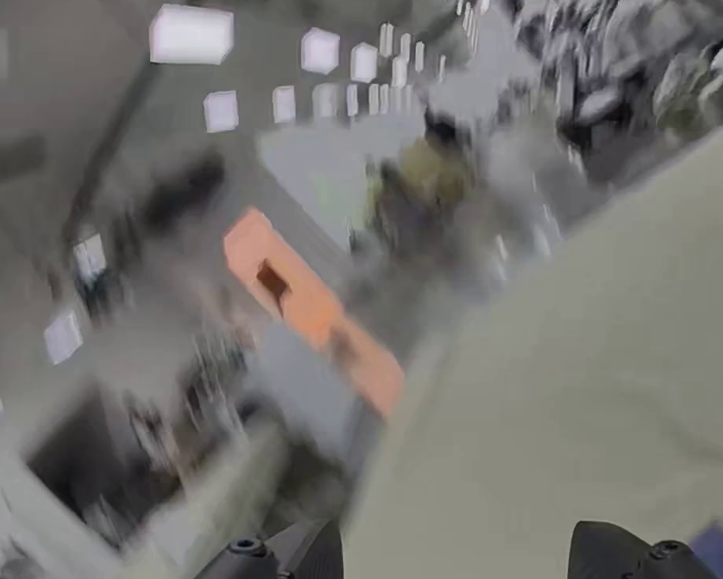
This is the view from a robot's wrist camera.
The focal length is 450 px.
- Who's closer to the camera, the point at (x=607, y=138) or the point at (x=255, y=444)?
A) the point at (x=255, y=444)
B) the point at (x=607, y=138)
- A
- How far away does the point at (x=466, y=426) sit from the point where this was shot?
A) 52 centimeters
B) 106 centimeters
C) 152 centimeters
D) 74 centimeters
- D
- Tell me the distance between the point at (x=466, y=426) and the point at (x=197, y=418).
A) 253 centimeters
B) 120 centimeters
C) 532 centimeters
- A
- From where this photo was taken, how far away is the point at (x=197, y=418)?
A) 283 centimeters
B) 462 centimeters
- A
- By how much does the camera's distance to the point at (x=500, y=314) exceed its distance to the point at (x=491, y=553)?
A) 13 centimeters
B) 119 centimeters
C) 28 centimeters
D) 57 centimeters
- D
